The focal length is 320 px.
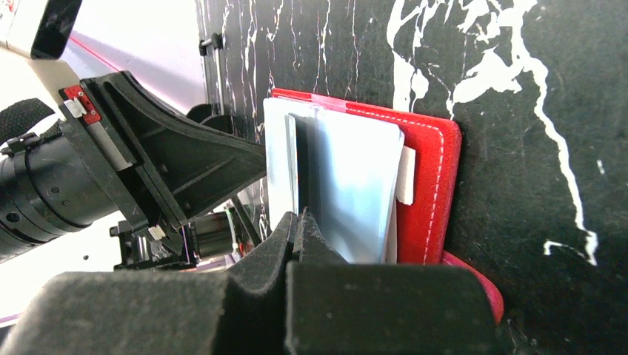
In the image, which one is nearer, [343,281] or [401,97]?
[343,281]

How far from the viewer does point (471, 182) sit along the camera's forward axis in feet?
0.294

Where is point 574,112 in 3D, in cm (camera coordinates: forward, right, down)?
(6.4, 5.3, -1.4)

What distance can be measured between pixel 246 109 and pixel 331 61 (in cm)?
19.0

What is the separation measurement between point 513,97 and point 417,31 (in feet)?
0.128

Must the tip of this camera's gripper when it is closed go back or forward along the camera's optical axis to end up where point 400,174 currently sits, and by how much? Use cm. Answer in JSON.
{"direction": "back", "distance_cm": 3.8}

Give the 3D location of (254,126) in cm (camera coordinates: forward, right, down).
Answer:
(30.1, -5.6, -5.1)

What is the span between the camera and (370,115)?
124 millimetres

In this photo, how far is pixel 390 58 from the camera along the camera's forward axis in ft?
0.369

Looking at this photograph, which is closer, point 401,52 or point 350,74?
point 401,52

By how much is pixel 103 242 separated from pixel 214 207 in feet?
0.791

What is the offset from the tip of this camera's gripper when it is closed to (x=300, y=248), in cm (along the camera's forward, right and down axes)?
(-5.4, 0.4, 0.3)

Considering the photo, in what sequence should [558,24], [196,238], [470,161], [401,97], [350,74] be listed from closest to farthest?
[558,24], [470,161], [401,97], [350,74], [196,238]

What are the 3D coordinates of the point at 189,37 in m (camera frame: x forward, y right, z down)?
(0.607, -0.238, -0.273)

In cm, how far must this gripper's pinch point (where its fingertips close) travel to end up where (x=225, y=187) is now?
9.4

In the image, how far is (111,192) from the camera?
0.182m

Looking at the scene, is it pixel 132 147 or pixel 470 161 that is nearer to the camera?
pixel 470 161

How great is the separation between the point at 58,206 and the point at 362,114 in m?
0.182

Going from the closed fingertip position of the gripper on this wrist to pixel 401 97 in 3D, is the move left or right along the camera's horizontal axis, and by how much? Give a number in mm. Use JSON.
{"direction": "right", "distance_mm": 38}

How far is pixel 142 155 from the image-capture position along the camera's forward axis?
0.191 m

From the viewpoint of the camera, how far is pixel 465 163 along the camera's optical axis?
3.56 inches

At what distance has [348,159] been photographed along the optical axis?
0.141m

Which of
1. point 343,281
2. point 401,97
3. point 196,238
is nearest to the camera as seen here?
point 343,281

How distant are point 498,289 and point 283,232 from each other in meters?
0.067

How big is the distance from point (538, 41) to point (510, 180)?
32 mm

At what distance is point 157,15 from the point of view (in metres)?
0.575

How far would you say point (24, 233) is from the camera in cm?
18.5
